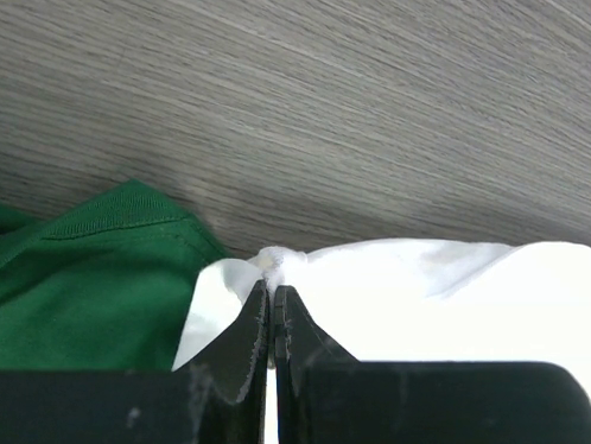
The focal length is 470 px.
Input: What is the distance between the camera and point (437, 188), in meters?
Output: 0.233 meters.
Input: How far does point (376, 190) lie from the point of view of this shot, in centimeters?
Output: 22.3 centimeters.
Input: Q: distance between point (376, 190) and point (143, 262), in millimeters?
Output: 111 millimeters.
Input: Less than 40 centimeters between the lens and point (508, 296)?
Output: Yes.
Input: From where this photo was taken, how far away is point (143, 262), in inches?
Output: 7.0 inches.
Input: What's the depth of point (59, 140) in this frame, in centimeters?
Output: 17.2 centimeters.
